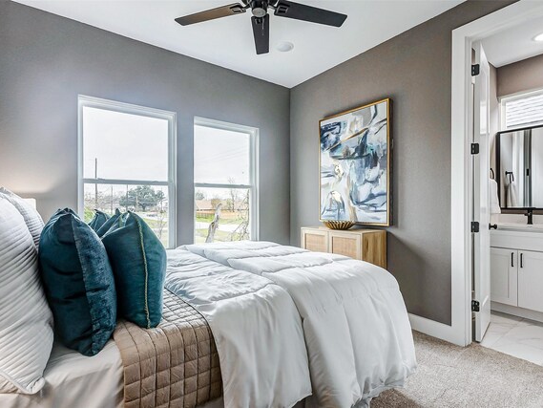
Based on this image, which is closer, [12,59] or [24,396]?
[24,396]

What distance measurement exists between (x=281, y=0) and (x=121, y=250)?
185 cm

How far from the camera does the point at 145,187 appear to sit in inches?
127

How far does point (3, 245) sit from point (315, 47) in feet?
10.4

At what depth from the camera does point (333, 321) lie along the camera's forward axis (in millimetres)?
1440

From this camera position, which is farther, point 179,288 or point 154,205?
point 154,205

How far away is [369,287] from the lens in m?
1.68

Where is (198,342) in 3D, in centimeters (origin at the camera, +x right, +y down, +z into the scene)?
(-27, 51, 113)

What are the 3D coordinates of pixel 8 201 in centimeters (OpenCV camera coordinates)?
(-100, -1, 118)

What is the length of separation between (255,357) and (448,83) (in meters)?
2.64

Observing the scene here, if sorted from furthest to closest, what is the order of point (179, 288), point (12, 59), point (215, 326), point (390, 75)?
point (390, 75), point (12, 59), point (179, 288), point (215, 326)

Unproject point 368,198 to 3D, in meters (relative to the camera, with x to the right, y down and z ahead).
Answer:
(1.02, -0.06, 3.24)

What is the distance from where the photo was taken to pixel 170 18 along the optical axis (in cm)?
273

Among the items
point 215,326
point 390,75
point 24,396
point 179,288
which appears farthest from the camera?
point 390,75

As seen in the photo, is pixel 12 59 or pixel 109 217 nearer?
pixel 109 217

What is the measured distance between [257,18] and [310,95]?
196cm

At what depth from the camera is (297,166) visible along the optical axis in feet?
14.0

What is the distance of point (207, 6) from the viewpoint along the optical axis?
101 inches

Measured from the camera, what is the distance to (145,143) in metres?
3.25

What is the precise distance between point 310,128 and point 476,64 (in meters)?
1.94

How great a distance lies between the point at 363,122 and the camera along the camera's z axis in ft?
10.8

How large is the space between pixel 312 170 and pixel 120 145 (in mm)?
2250

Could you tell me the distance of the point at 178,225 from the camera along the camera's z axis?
3.35 m
